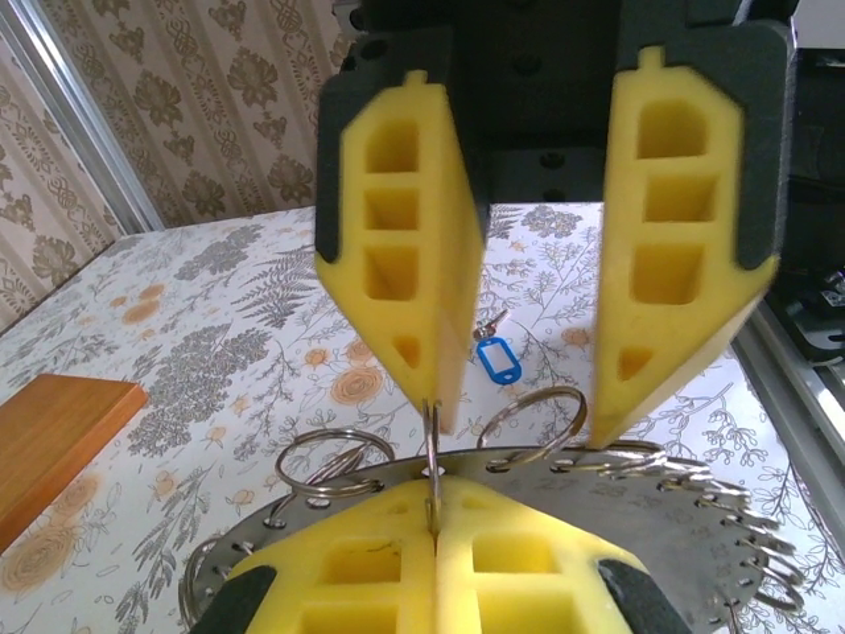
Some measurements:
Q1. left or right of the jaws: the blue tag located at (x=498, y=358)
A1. To line up with the blue tag located at (x=498, y=358), the gripper must shift right.

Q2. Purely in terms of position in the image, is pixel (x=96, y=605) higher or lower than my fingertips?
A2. Pixel (x=96, y=605) is lower in the image.

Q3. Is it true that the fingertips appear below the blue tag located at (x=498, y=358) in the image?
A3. Yes.

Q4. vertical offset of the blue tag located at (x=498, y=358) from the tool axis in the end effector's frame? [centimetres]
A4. The TCP, moving up or down in the gripper's own frame to center on the blue tag located at (x=498, y=358), needs to go 11.4cm down.

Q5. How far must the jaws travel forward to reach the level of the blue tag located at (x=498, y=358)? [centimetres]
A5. Measured along the approach axis, the fingertips are short of the blue tag located at (x=498, y=358) by 24.8cm.

